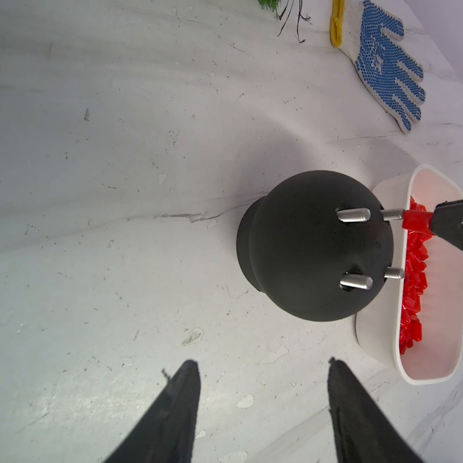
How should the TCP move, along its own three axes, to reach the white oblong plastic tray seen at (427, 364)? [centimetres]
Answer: It's 21.5 centimetres right, 22.3 centimetres down and 17.3 centimetres forward in the gripper's frame.
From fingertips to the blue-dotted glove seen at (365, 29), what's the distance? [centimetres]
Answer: 42.9 centimetres in a straight line.
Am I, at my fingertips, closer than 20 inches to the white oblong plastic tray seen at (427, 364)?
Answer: Yes.
